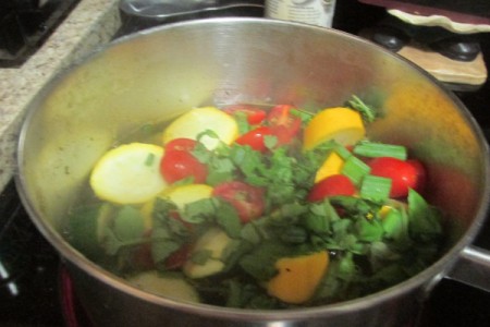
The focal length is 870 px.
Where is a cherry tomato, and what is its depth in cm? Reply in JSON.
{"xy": [399, 173], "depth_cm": 46.3}
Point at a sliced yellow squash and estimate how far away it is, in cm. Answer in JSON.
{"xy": [129, 173], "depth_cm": 46.5}
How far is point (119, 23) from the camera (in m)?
0.55
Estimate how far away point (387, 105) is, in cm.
48.9
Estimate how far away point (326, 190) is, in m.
0.45
